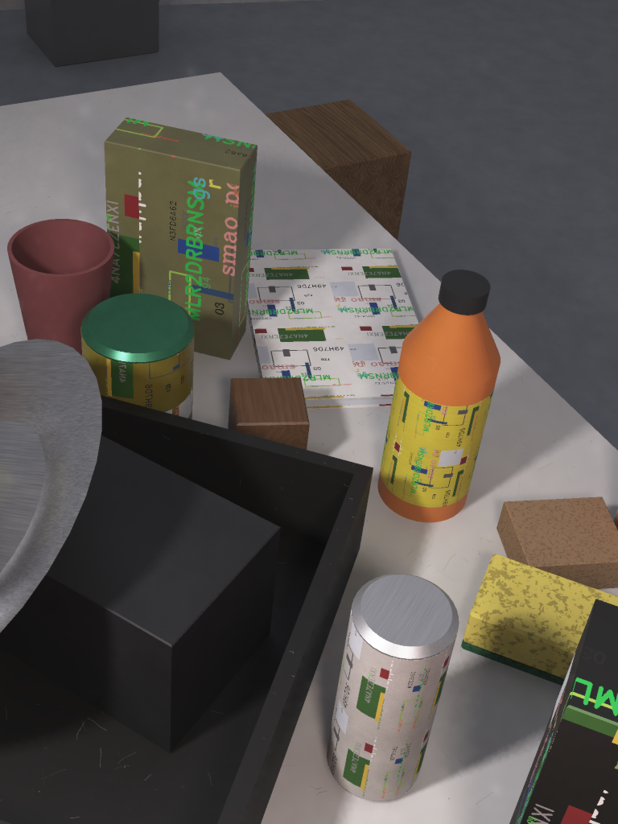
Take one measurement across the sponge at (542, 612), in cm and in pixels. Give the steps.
Real span ≈ 6.3 cm
Endpoints: (521, 669), (556, 575)
Span in the image = √((556 - 521)² + (669 - 575)²) = 100 px
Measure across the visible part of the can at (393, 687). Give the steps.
Real span ≈ 5.2 cm
Endpoints: (339, 678), (439, 696)
Span in the image = √((439 - 339)² + (696 - 678)²) = 102 px
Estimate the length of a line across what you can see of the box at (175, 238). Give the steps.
Real span ≈ 10.6 cm
Endpoints: (109, 234), (250, 243)
Span in the image = √((250 - 109)² + (243 - 234)²) = 141 px
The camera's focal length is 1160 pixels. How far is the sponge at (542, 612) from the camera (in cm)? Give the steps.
Distance = focal length · real span / span in the image = 1160 · 6.3 / 100 = 73.1 cm
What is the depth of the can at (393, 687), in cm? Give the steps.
Distance = focal length · real span / span in the image = 1160 · 5.2 / 102 = 59.1 cm
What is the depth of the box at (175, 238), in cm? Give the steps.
Distance = focal length · real span / span in the image = 1160 · 10.6 / 141 = 87.2 cm
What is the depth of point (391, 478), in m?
0.789
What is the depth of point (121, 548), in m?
0.623
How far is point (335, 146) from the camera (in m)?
2.066
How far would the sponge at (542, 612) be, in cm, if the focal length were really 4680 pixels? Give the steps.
Distance = focal length · real span / span in the image = 4680 · 6.3 / 100 = 294.8 cm
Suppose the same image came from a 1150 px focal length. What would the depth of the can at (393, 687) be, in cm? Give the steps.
Distance = focal length · real span / span in the image = 1150 · 5.2 / 102 = 58.6 cm
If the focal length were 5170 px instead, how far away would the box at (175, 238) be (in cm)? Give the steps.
Distance = focal length · real span / span in the image = 5170 · 10.6 / 141 = 388.7 cm
